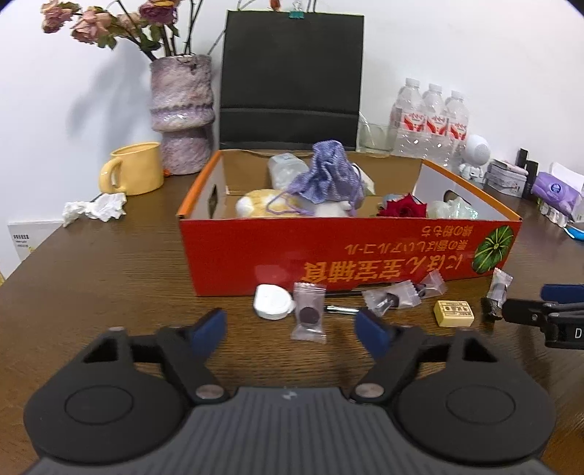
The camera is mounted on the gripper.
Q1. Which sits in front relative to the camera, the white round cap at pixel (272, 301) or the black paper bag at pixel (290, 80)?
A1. the white round cap

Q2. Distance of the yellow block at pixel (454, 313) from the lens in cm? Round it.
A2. 18 centimeters

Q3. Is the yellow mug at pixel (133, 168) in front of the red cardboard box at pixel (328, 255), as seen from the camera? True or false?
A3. false

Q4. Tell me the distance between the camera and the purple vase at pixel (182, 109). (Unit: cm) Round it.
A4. 42 centimeters

